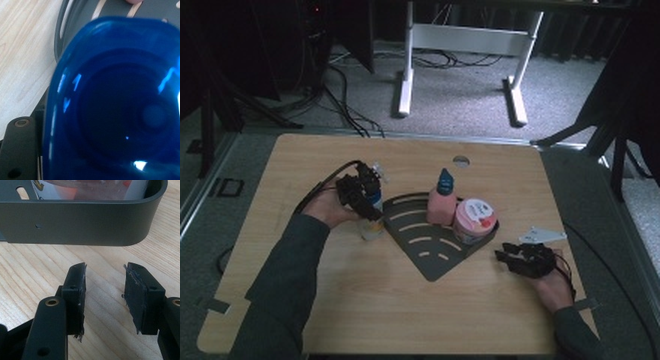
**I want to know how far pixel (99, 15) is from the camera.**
205 millimeters.

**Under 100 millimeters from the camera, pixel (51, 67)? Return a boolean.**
False

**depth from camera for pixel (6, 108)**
194 millimeters.

